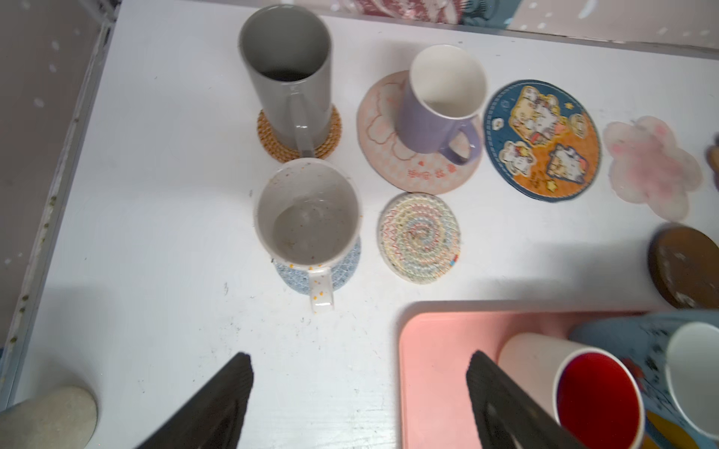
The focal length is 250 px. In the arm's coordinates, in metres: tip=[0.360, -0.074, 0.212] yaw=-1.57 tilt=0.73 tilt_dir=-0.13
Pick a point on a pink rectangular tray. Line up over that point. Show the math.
Pink rectangular tray: at (440, 339)
Where the gripper would land: (337, 313)
Gap right in the picture ≈ 0.118 m
Gap up in the picture ≈ -0.027 m
Picture right, in the arm's axes = (cos(yaw), sin(yaw)) = (cos(-1.57), sin(-1.57)) = (0.001, -1.000)
Picture up, in the arm's axes = (-sin(yaw), cos(yaw)) = (1.000, 0.001)
Move = gap right * picture right + gap up * picture up = 0.118 * (0.001, -1.000) + (-0.027) * (1.000, 0.001) = (-0.027, -0.118) m
Goal = tip + move = (0.360, -0.074) + (-0.027, -0.118) = (0.333, -0.192) m
Distance to move = sqrt((-0.027)^2 + (-0.118)^2) = 0.121 m
Lined up before moving (within 0.02 m)? 0.121 >= 0.02, so no
